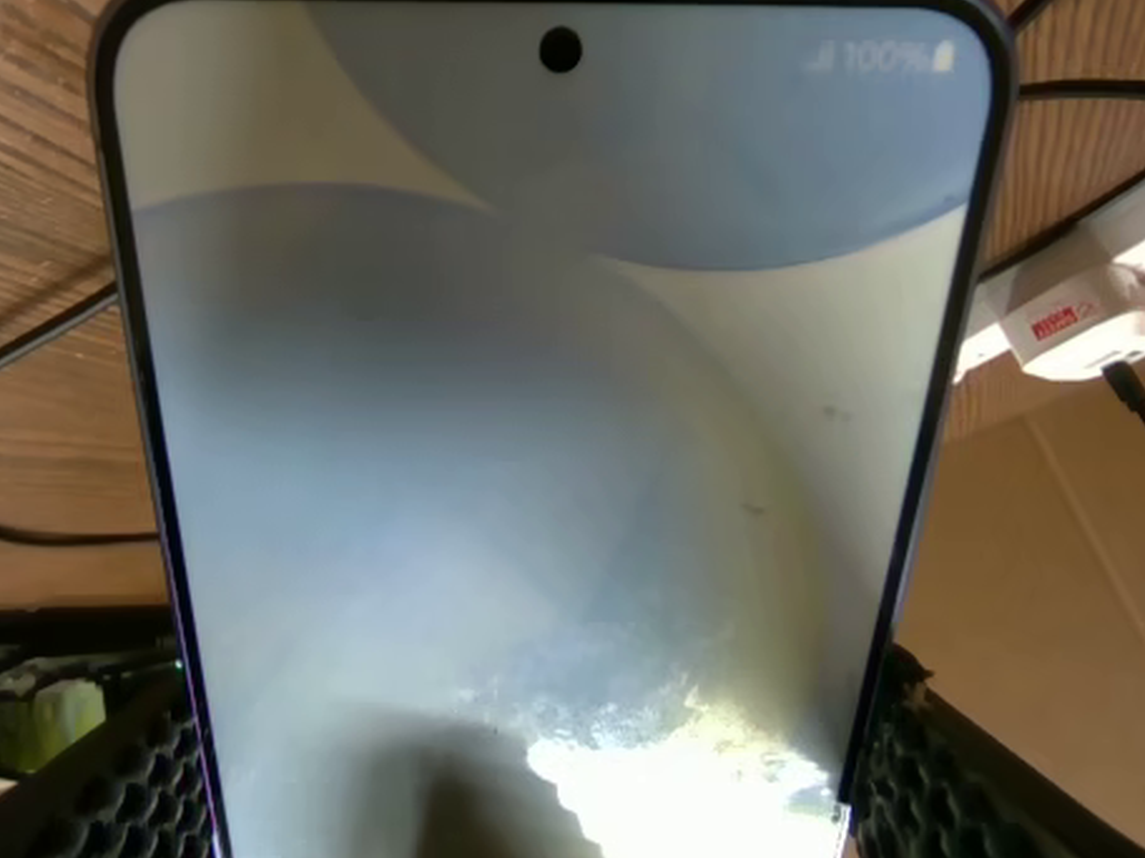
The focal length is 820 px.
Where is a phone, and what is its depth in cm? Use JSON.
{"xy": [551, 229], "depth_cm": 6.8}
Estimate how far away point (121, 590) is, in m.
0.454
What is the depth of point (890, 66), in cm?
6.3
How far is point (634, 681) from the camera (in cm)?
8.6
